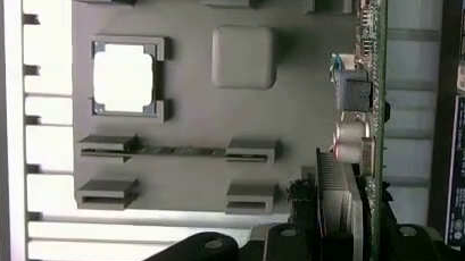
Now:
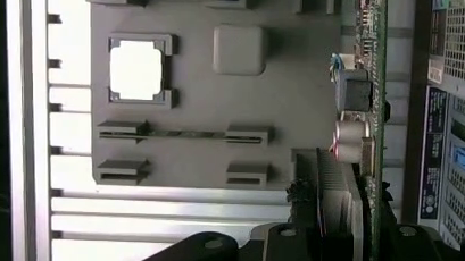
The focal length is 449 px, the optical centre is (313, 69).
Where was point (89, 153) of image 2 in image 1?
[71, 172]
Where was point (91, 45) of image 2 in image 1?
[72, 50]
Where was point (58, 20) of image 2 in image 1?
[35, 21]
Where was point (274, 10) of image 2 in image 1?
[283, 10]
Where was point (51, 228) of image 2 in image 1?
[28, 257]
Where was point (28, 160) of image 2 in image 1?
[2, 180]
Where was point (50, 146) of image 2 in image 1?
[26, 164]
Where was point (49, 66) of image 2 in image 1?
[25, 73]
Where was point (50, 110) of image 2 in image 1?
[26, 123]
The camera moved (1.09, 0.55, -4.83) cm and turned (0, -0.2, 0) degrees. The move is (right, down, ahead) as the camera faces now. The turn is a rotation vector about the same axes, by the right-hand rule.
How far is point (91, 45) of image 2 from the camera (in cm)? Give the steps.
Match in image 1: (72, 50)
Lens distortion: small
Without the rotation = (72, 50) rotated by (0, 0.2, 0) degrees = (74, 50)
Parallax in x = 74 - 91 = -17 px
Pixels from centre = 74 - 313 = -239 px
Depth = (focal length · move right - pixels from centre · move ahead) / parallax = (449 · 1.09 - (-239) · (-4.83)) / (-17) = (489.41 - 1154.37) / (-17) = -664.96 / (-17) = 39.1 cm
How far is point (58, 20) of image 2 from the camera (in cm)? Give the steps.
Match in image 1: (35, 21)
Lens distortion: small
Without the rotation = (35, 21) rotated by (0, 0.2, 0) degrees = (37, 21)
Parallax in x = 37 - 58 = -21 px
Pixels from centre = 37 - 313 = -276 px
Depth = (focal length · move right - pixels from centre · move ahead) / parallax = (449 · 1.09 - (-276) · (-4.83)) / (-21) = (489.41 - 1333.08) / (-21) = -843.67 / (-21) = 40.2 cm
